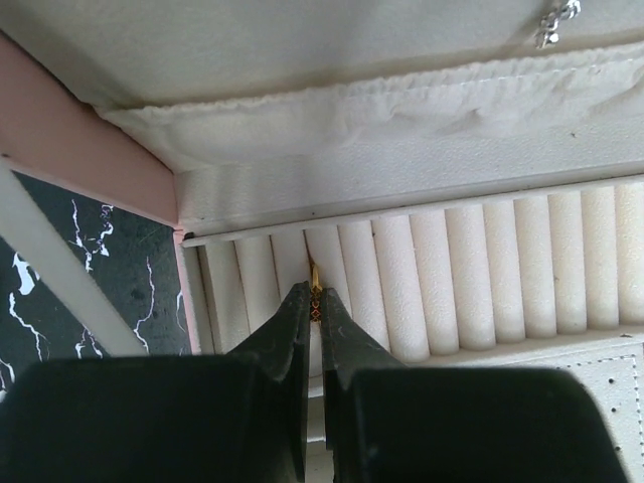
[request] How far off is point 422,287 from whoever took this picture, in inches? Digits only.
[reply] 6
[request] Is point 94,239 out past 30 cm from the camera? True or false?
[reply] false
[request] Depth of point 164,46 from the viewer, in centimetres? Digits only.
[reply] 7
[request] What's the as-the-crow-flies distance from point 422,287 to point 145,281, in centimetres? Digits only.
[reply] 15
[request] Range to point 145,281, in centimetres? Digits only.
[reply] 21
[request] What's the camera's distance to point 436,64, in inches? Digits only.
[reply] 3
